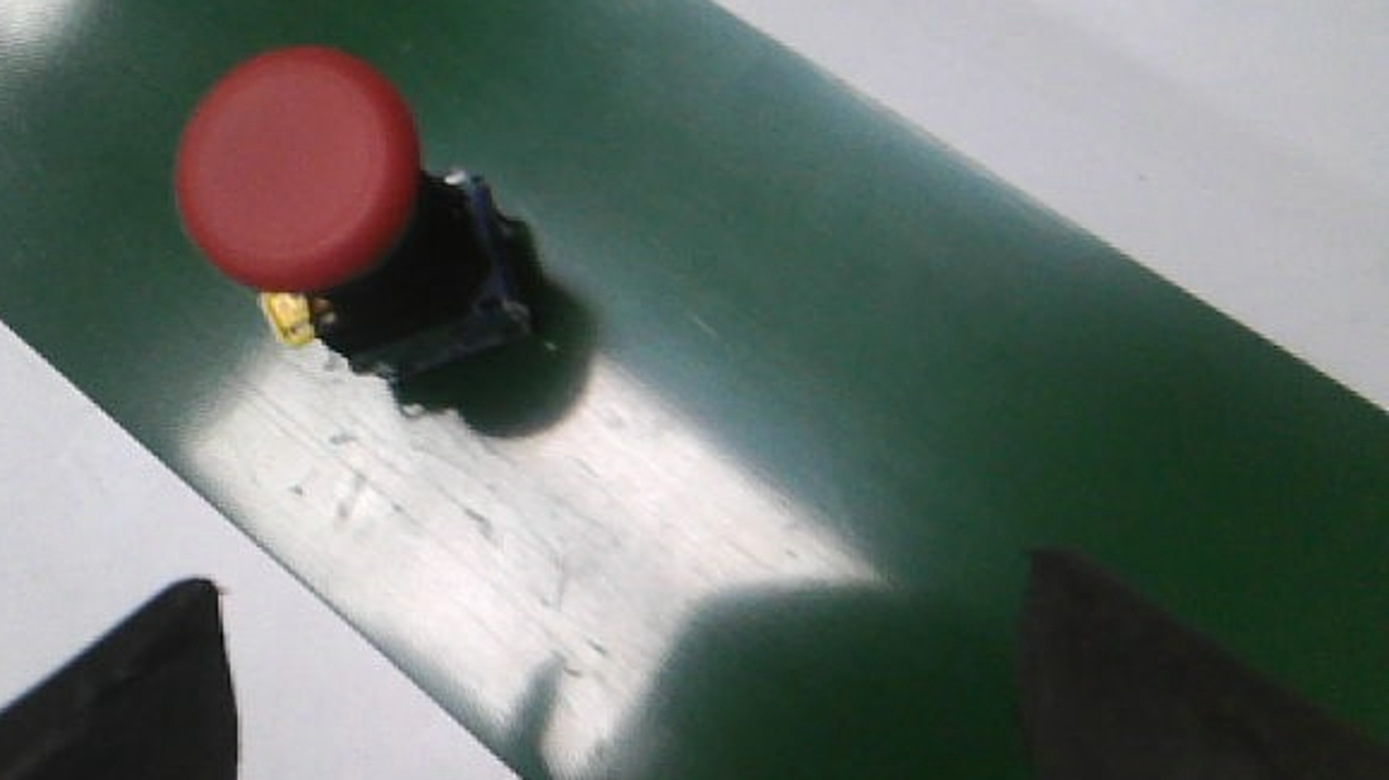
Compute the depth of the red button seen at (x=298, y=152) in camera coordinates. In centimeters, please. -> Around 16.5 cm.
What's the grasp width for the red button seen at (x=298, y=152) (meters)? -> About 0.035 m across.
